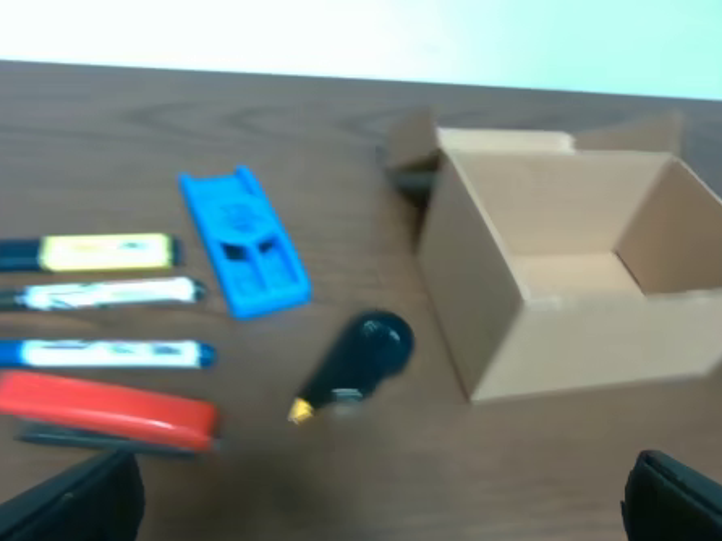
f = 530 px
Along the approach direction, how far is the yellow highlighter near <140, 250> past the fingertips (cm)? Approximately 26.0 centimetres.
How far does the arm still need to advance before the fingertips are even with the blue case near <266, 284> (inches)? I'd say 9.6 inches.
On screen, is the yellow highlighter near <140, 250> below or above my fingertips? In the photo, the yellow highlighter near <140, 250> is above the fingertips.
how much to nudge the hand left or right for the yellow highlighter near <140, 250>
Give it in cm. It comes to 16.3 centimetres to the left.
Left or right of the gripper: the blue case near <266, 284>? It's left for the blue case near <266, 284>.
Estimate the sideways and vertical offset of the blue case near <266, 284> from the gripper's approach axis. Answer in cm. The gripper should go 7.5 centimetres to the left and 7.6 centimetres down.
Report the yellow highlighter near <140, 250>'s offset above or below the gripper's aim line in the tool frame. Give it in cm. Move the gripper 5.8 centimetres down.
